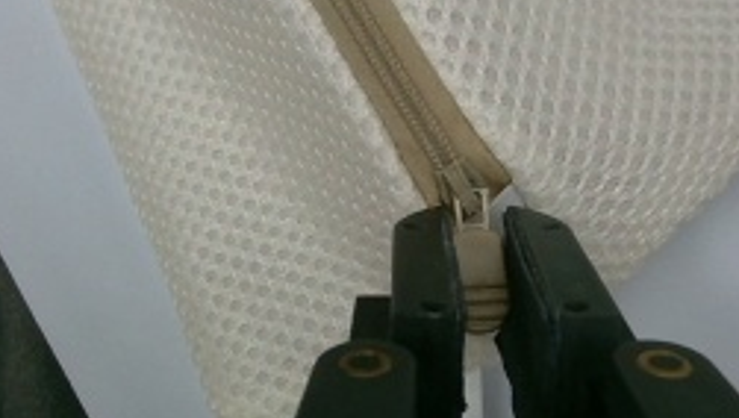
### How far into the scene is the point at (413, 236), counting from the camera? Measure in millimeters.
92mm

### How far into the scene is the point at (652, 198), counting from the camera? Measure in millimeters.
112mm

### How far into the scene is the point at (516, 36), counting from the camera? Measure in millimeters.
106mm

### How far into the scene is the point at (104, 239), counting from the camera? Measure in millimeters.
159mm

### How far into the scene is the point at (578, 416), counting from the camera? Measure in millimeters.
74mm

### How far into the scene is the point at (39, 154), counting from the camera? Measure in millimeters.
164mm

